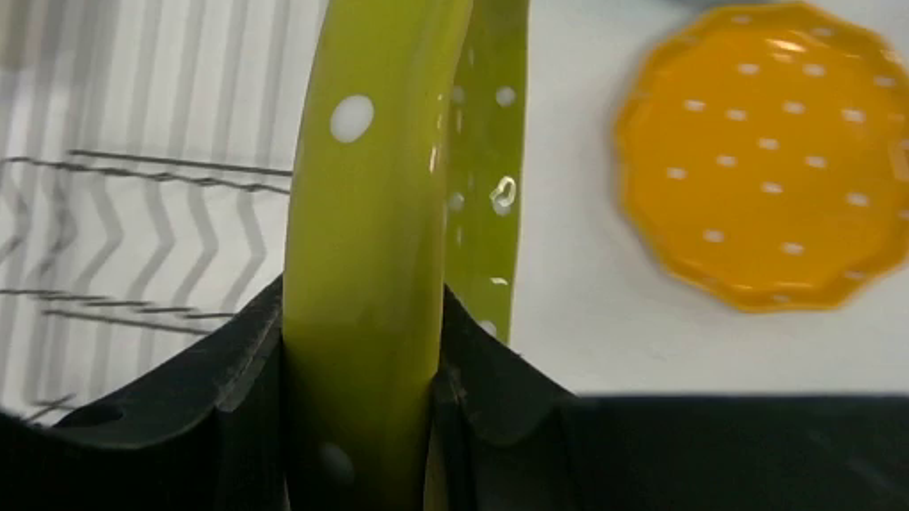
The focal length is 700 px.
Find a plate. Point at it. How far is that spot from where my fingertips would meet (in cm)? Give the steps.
Where the fingertips would meet: pixel (363, 283), depth: about 14.9 cm
Plate: pixel (774, 134), depth: about 42.8 cm
Forward = object depth - fingertip depth = 42.8 - 14.9 = 27.9 cm
Right of the fingertips: about 24.5 cm
Down from the fingertips: about -6.0 cm
Straight-line distance = sqrt(forward^2 + right^2 + down^2) = sqrt(27.9^2 + 24.5^2 + (-6.0)^2) = 37.6 cm
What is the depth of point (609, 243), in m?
0.451
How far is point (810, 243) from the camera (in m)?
0.420
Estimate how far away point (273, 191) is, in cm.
47.1
